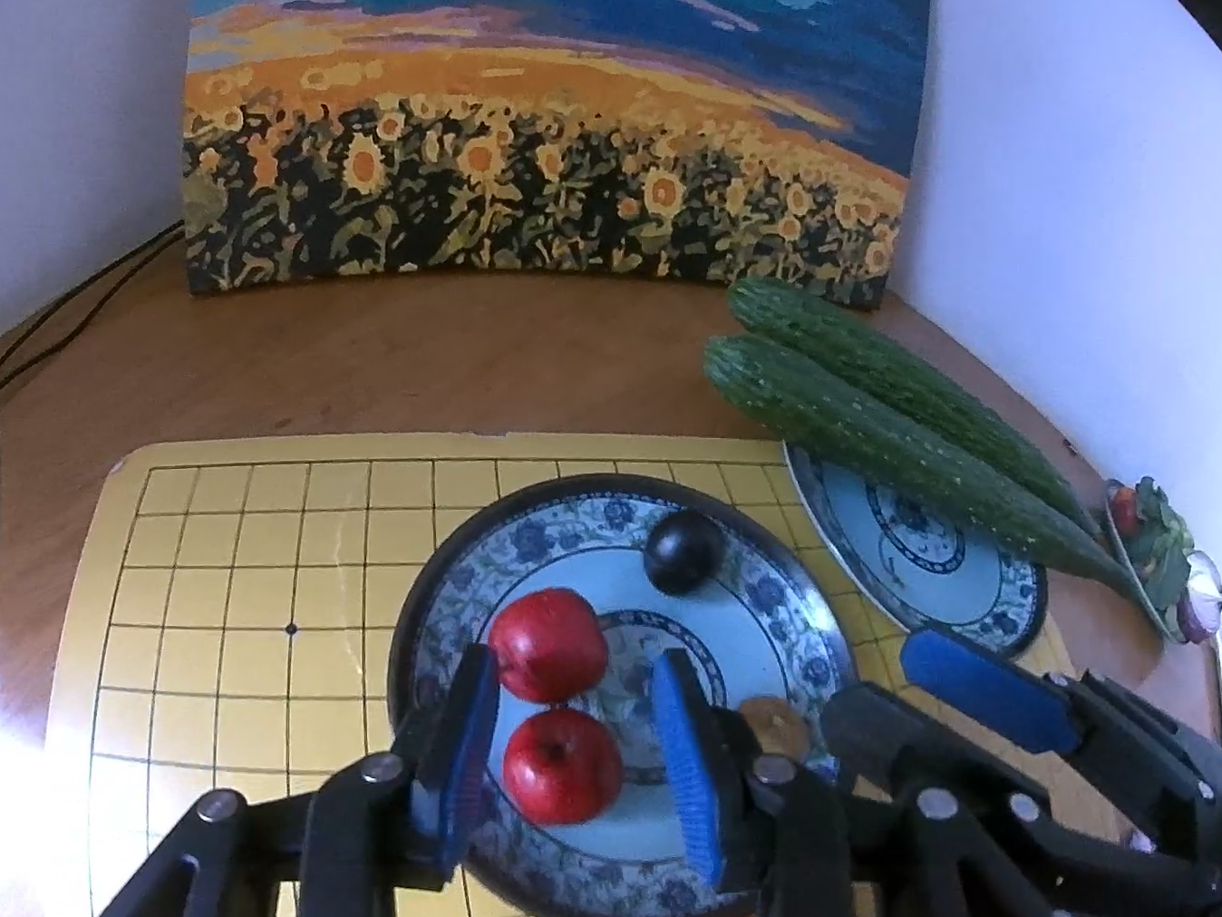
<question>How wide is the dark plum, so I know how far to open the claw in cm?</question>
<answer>Best guess: 2.8 cm.</answer>
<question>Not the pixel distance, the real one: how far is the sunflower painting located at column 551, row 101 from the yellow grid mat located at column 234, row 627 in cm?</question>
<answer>Best guess: 29.0 cm.</answer>
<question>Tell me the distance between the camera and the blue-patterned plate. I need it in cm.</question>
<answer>Around 18.3 cm.</answer>
